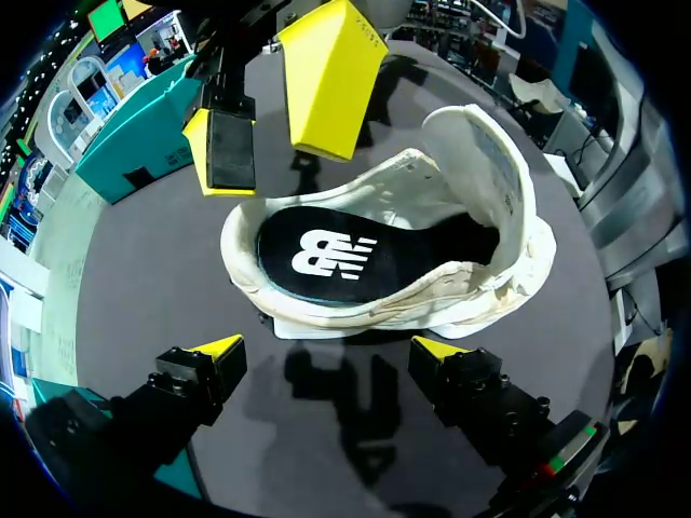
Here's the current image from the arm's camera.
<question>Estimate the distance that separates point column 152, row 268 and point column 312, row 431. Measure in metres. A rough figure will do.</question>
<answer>0.28 metres.</answer>
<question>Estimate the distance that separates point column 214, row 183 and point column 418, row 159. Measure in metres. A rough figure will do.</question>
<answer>0.10 metres.</answer>
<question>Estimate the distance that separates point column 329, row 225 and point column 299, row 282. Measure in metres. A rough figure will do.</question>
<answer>0.04 metres.</answer>
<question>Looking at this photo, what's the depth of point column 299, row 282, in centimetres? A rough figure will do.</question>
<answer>12 centimetres.</answer>
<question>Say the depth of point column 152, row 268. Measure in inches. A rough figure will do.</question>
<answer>9 inches.</answer>
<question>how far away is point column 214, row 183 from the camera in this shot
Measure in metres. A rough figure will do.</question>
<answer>0.06 metres.</answer>
